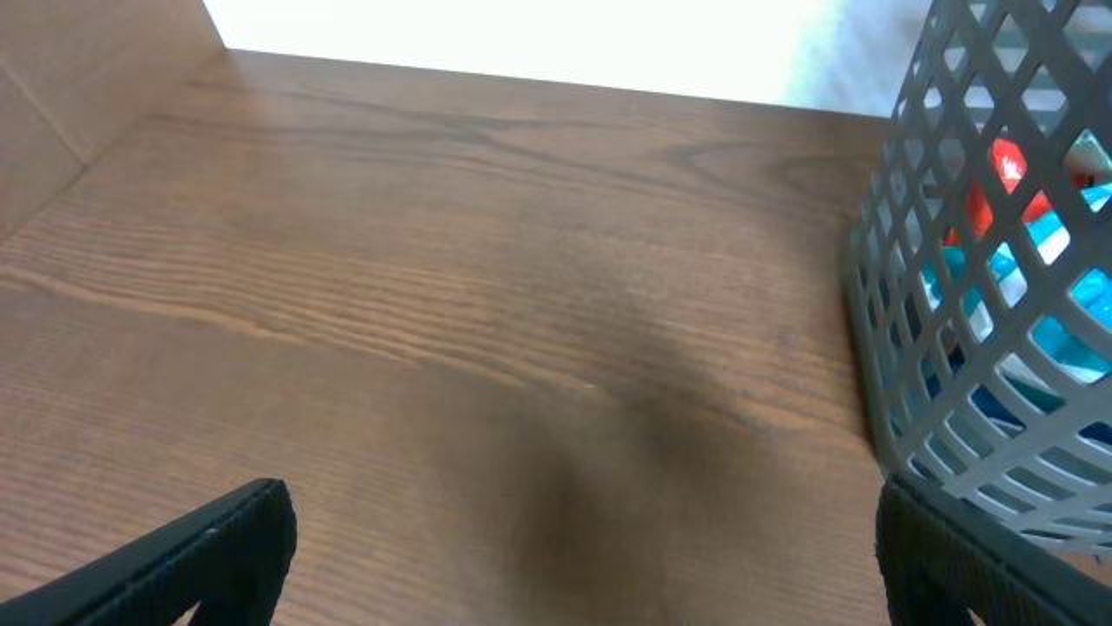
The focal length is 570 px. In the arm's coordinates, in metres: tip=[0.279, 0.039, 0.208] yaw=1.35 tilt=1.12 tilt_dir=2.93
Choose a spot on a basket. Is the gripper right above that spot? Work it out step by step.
Basket: at (979, 266)
Where the gripper would land: below the image
Offset right in the image ≈ 0.164 m
Offset up in the image ≈ 0.119 m
Image right, in the arm's axes = (cos(yaw), sin(yaw)) = (cos(1.35), sin(1.35)) = (0.219, 0.976)
Image up, in the arm's axes = (-sin(yaw), cos(yaw)) = (-0.976, 0.219)
Move = offset right * image right + offset up * image up = 0.164 * (0.219, 0.976) + 0.119 * (-0.976, 0.219) = (-0.080, 0.186) m
Target = tip + move = (0.279, 0.039) + (-0.080, 0.186) = (0.199, 0.225) m
Distance to move = sqrt((-0.080)^2 + 0.186^2) = 0.202 m
Lined up (within 0.02 m)? 0.202 >= 0.02, so no
